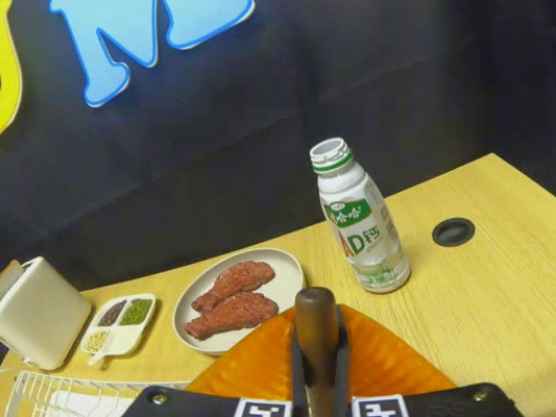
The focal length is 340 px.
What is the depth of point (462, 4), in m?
0.47
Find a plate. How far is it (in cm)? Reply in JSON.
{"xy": [204, 284], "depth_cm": 47.3}
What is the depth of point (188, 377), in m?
0.32
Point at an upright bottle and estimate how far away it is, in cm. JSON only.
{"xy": [361, 219], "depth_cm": 31.4}
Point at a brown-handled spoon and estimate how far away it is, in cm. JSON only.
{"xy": [316, 327], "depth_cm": 10.0}
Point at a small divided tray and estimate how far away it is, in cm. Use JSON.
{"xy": [120, 324], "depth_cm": 43.2}
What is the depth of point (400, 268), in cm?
35.0
